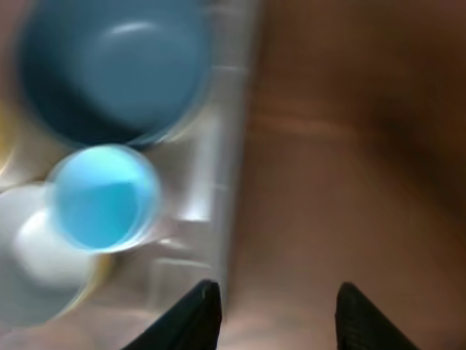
Query: Say how the jaws should travel, in their own frame, to arrive at the dark blue bowl @ (114, 61). Use centimetres. A rough figure will do. Return JSON. Use signs: + is right and up and forward.
Result: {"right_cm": -16, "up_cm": 4, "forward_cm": 29}
Query: Distance, please: fingertips to the light blue cup @ (107, 203). Use centimetres. A rough figure will do. Return JSON.
Result: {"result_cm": 20}
